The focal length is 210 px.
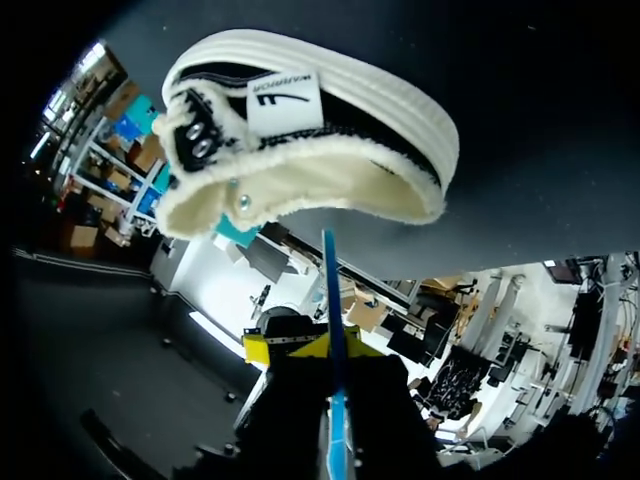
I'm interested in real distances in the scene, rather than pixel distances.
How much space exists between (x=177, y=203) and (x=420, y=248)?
276 millimetres

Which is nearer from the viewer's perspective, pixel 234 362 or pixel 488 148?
pixel 488 148

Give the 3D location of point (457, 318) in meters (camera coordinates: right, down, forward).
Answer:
(1.478, 0.756, 2.130)

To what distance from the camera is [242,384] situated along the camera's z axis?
3182mm

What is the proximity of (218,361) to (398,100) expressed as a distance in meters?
4.543

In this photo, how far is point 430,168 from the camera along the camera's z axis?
0.282 feet

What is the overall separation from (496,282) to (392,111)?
2.168 metres

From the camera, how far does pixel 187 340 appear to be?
3.285 meters

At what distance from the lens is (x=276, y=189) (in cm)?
14.2

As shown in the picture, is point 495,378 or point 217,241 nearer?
point 495,378

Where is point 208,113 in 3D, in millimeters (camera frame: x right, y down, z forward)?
(-68, -77, 79)

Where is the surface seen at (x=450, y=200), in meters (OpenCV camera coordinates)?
(0.095, -0.045, 0.149)

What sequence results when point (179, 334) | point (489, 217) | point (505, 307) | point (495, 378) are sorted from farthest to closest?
point (179, 334) → point (495, 378) → point (505, 307) → point (489, 217)

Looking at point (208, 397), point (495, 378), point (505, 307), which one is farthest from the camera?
point (208, 397)

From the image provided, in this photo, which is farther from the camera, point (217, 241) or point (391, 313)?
point (217, 241)

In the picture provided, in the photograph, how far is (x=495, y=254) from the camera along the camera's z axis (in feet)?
0.551

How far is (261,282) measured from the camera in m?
3.741

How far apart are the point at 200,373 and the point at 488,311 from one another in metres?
4.557

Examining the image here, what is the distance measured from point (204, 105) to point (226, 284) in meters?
4.316

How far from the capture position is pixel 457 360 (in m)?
1.340

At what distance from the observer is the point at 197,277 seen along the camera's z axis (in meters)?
3.778

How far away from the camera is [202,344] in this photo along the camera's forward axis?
11.153 feet

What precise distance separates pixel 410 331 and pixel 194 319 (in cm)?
429.0
